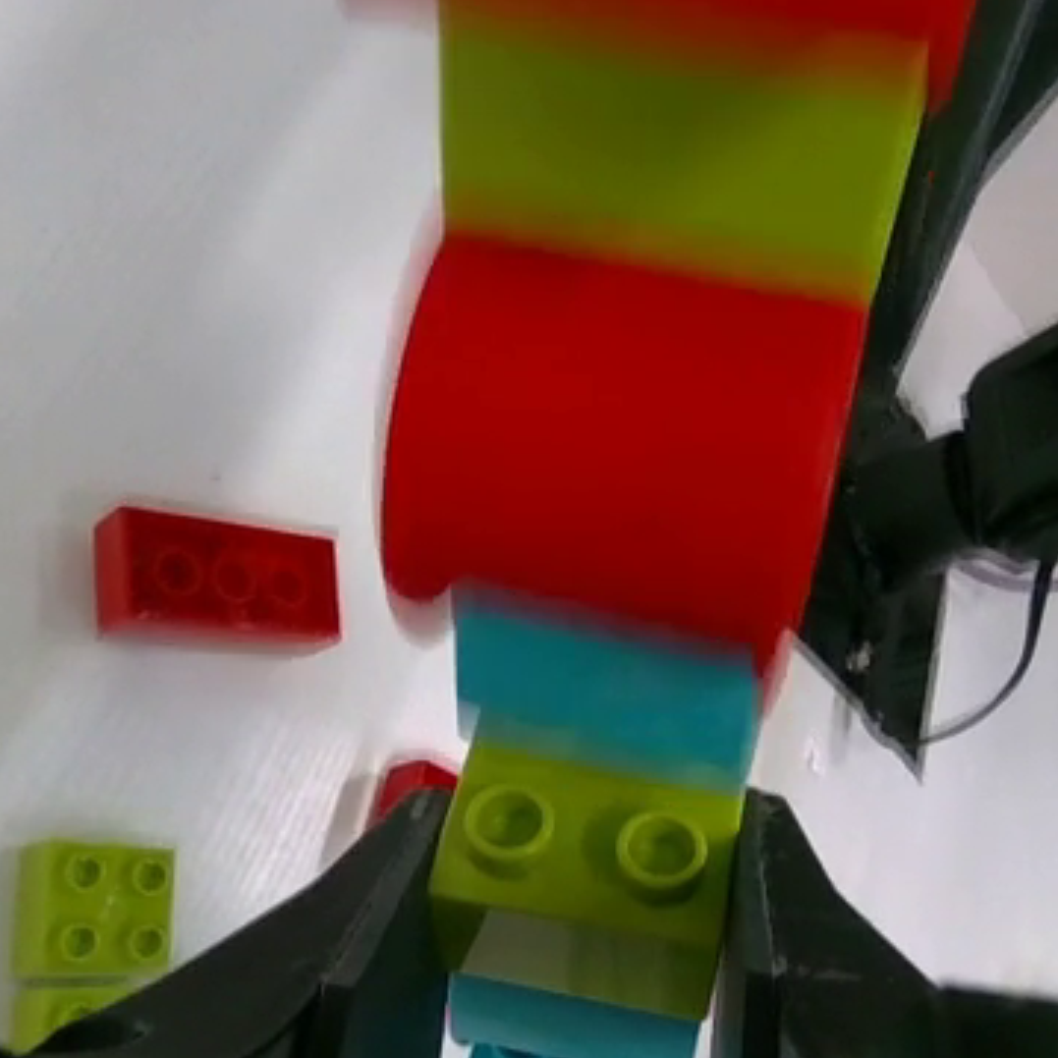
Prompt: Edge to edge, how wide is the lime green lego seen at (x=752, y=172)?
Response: 1.3 cm.

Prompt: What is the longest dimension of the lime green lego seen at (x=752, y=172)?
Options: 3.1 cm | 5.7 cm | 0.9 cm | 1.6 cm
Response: 3.1 cm

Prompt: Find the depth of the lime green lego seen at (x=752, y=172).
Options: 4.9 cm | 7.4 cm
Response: 7.4 cm

